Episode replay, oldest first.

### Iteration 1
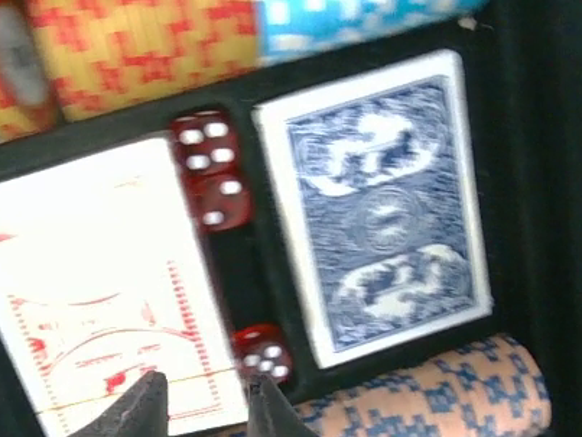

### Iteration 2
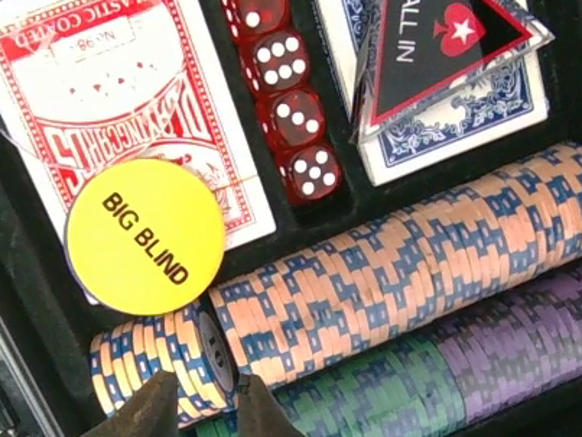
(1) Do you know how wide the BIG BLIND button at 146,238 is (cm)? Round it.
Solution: 5 centimetres
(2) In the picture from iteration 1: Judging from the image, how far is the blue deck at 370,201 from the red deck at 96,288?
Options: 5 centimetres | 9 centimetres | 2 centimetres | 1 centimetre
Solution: 9 centimetres
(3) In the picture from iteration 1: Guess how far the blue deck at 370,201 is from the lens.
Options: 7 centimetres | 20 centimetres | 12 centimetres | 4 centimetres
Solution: 20 centimetres
